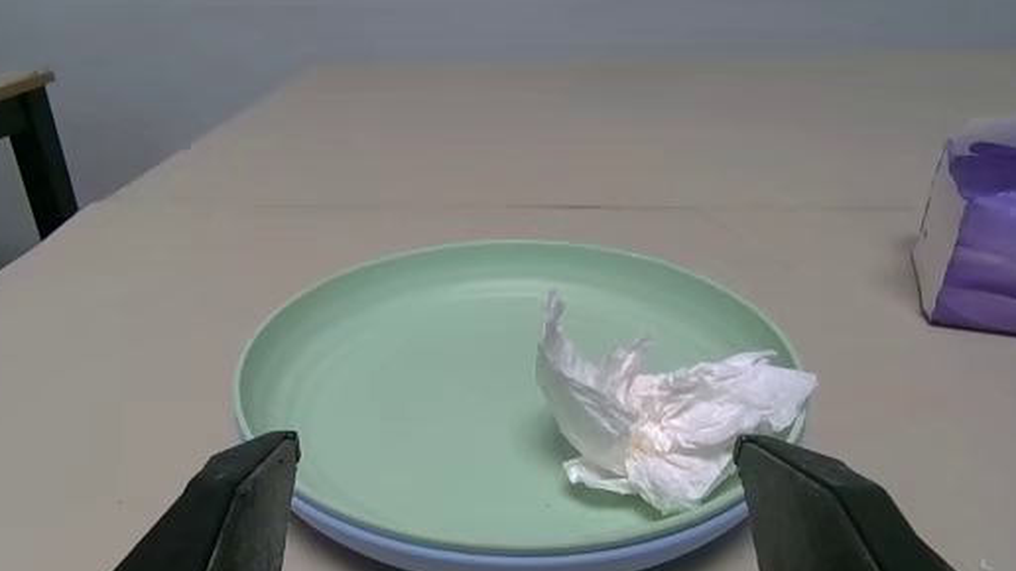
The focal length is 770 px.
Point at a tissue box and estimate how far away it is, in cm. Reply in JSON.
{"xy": [997, 231], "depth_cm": 30.2}
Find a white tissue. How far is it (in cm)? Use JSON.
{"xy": [650, 434], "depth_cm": 21.8}
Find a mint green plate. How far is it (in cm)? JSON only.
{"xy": [396, 365], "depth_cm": 30.2}
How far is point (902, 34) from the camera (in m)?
1.138
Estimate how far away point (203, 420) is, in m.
0.295
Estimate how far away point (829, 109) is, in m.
0.673
